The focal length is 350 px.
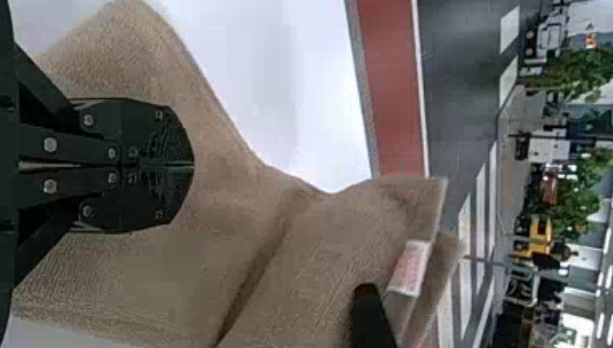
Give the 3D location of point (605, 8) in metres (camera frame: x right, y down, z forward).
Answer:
(9.019, -4.986, 10.171)

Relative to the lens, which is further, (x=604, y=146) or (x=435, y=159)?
(x=604, y=146)

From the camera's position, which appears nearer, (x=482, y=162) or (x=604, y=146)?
(x=482, y=162)

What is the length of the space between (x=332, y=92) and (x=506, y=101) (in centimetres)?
705.3

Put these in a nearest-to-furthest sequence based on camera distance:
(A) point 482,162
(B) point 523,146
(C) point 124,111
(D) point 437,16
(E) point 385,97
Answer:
1. (C) point 124,111
2. (E) point 385,97
3. (D) point 437,16
4. (A) point 482,162
5. (B) point 523,146

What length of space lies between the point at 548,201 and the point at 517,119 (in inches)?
151.68

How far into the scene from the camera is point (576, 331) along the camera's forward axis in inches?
318.85

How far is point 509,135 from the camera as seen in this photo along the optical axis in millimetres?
6475

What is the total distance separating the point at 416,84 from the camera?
2828 millimetres

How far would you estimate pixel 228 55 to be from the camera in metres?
0.291

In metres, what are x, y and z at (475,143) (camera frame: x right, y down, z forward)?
(2.314, -0.418, 4.702)

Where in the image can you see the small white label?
[408,268]

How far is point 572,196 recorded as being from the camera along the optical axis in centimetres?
940.3

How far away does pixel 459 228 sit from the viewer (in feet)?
14.374

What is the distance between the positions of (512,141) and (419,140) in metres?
5.097

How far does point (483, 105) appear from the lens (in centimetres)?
484.8

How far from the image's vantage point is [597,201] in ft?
30.066

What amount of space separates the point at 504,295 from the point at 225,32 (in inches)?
376.02
